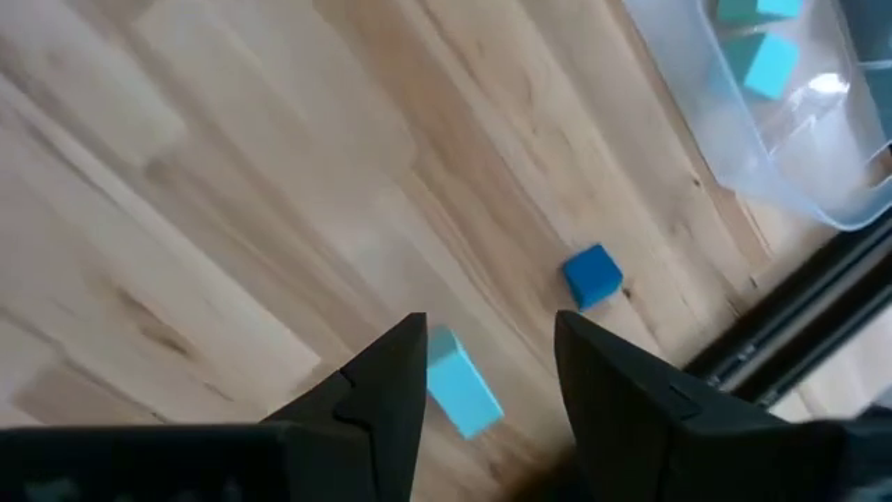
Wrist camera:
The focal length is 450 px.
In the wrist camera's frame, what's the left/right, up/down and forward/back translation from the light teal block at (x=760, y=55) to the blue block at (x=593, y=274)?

left 8.4 centimeters, then down 12.8 centimeters, then forward 4.1 centimeters

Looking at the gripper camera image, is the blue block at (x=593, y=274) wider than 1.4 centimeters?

yes

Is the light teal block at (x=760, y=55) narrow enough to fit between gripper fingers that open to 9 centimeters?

yes

